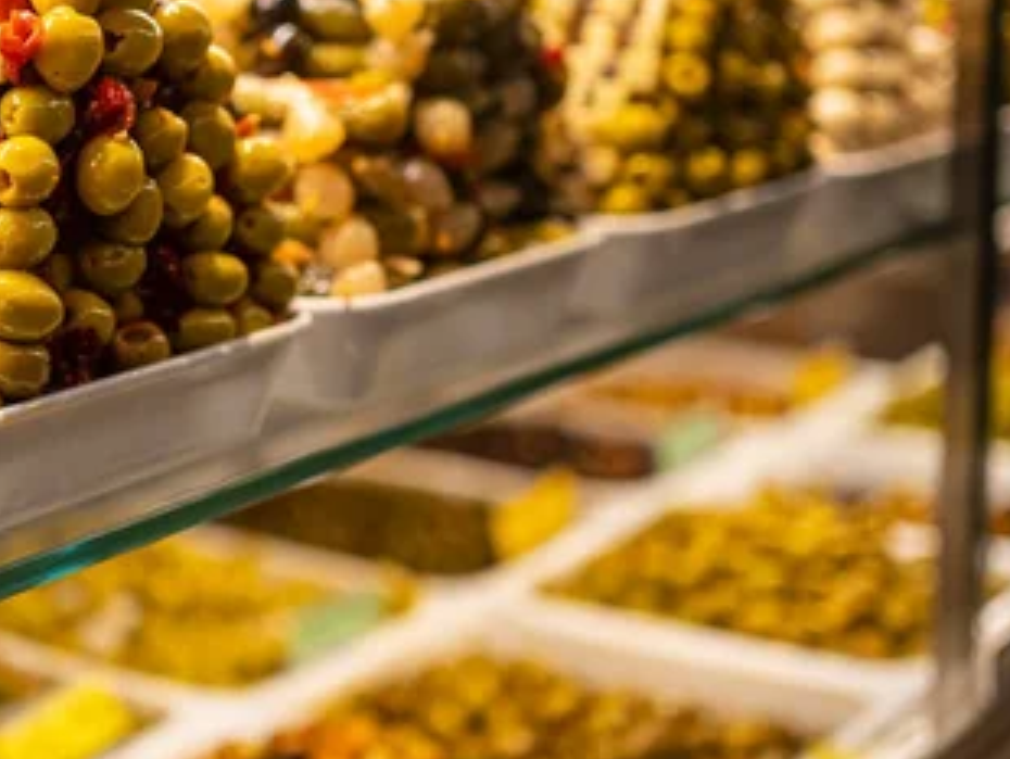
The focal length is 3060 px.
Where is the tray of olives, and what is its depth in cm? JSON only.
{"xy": [604, 718], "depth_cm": 141.4}
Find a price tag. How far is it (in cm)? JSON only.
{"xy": [57, 734], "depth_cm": 135.8}
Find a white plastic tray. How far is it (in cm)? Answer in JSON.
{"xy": [79, 441], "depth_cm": 90.2}
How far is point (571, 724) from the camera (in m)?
1.42
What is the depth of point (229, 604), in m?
1.50
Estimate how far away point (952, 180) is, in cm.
127.0
